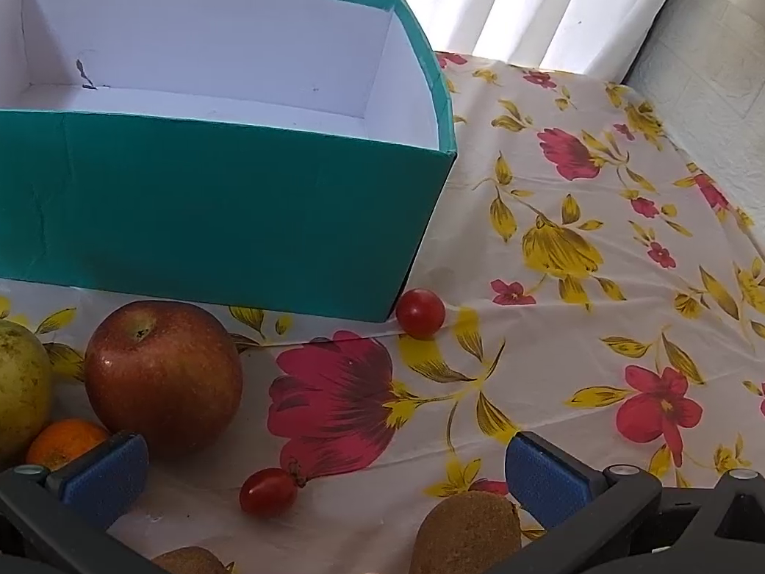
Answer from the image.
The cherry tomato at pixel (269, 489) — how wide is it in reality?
0.021 metres.
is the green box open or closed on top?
open on top
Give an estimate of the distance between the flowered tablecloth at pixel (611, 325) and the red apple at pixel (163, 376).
0.277 metres.
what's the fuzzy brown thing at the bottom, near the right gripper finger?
it looks like a kiwi.
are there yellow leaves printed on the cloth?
yes, there are yellow leaves printed all over it.
